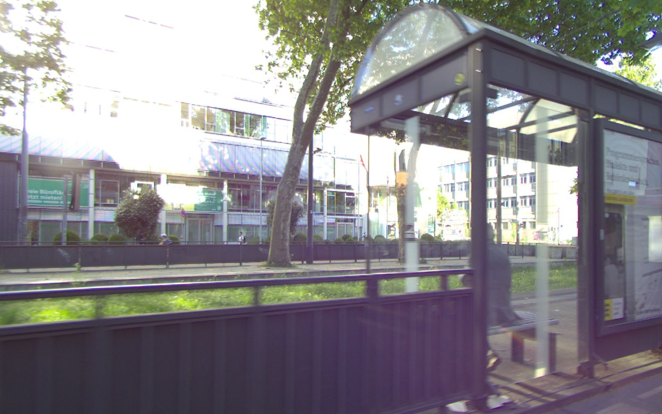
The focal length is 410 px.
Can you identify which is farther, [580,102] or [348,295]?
[348,295]

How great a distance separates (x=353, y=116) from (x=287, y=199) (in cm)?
1079

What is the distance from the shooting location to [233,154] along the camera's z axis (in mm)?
39743

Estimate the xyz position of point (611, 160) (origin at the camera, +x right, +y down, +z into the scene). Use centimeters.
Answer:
(262, -41, 385)

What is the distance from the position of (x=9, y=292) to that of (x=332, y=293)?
724 centimetres

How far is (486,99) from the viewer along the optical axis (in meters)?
2.89

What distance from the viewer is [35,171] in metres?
33.2

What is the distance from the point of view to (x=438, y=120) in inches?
207

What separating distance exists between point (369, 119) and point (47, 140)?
3594 cm

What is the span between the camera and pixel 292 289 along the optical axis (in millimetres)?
9952

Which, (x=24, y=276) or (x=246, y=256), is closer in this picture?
(x=24, y=276)

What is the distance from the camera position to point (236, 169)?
131 feet

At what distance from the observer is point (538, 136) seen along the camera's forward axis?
3.33m

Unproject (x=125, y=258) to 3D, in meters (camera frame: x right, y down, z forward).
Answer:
(-7.45, 1.82, 15.00)

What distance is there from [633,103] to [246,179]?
130 feet

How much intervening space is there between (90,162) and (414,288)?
36.5 m

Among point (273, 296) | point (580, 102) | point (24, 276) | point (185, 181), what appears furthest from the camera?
point (185, 181)

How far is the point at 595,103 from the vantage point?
378 cm

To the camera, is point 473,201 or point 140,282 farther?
point 140,282

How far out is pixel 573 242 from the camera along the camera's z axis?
12.3 feet

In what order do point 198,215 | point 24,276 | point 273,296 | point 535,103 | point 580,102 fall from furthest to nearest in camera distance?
point 198,215
point 24,276
point 273,296
point 580,102
point 535,103

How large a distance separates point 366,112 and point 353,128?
262mm

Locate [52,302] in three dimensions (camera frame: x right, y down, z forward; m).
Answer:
(-5.44, 1.80, 8.09)
